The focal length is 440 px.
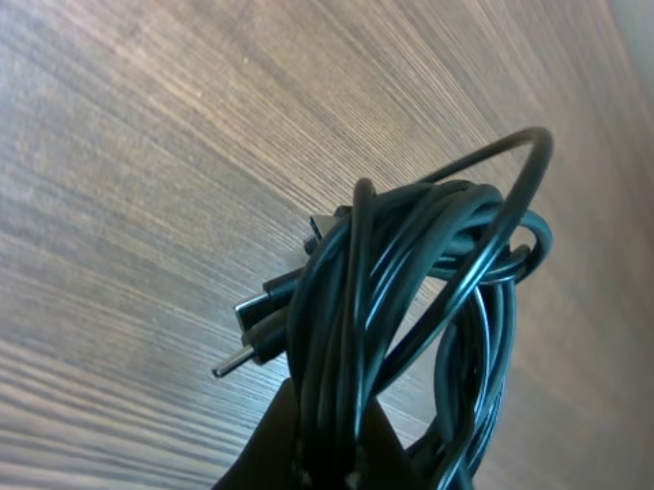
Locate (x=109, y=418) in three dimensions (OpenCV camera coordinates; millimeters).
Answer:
(-103, 83, 209)

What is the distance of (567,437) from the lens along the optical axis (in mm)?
504

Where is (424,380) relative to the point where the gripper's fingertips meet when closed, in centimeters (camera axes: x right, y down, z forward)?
(7.7, 7.1, 24.8)

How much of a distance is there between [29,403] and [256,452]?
17.7 centimetres

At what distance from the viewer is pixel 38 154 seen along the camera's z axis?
0.599 feet

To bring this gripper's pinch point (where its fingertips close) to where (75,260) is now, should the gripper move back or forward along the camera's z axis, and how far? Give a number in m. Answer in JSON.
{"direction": "forward", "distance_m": 0.099}

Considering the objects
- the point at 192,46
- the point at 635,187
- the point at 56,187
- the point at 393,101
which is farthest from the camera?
the point at 635,187

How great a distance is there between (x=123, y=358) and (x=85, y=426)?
34 mm

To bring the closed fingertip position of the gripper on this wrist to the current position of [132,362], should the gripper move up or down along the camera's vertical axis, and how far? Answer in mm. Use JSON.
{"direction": "down", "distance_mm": 23}

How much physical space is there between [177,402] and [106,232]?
94mm

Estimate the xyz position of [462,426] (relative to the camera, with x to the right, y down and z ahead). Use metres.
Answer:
(0.039, 0.052, 0.126)

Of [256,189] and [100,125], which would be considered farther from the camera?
[256,189]

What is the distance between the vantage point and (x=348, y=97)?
0.273 meters

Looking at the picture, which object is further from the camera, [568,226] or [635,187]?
[635,187]

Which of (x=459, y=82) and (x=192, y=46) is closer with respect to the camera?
(x=192, y=46)

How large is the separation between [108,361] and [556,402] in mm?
462

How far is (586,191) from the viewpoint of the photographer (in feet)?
1.551

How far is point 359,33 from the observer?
274 millimetres

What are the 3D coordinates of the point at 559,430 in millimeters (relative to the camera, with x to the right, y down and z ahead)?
(261, 209, 491)

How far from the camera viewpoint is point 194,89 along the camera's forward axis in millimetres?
217

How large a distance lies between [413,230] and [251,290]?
0.545 ft

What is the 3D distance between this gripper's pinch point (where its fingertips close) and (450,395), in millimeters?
52

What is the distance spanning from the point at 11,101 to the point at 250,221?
4.58 inches

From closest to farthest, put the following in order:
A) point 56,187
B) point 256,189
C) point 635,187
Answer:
point 56,187 → point 256,189 → point 635,187

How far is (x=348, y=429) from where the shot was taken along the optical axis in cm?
7.7

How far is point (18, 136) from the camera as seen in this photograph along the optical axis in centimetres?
17.8

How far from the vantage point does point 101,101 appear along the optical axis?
194 mm
